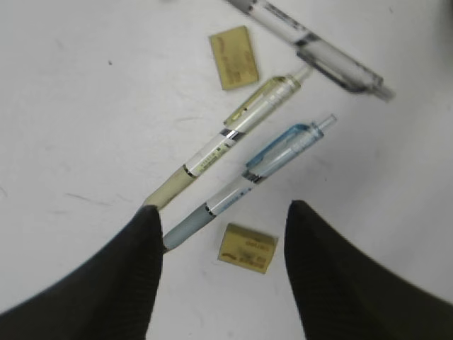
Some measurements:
Does the pen at (356, 78) lie on the left-hand or right-hand side of the gripper?

Right.

tell me up or down in the wrist image to point at the pen at (356, 78)

Up.

what depth is the pen at (356, 78) at
Round it.

~7 in.

